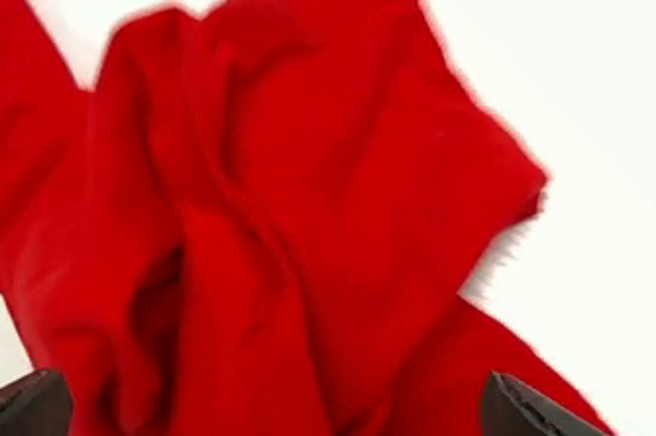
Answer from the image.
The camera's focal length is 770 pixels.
To reach the red fabric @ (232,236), the hand has to go left.
The along-axis distance from the fingertips to the red fabric works out to 8 cm.
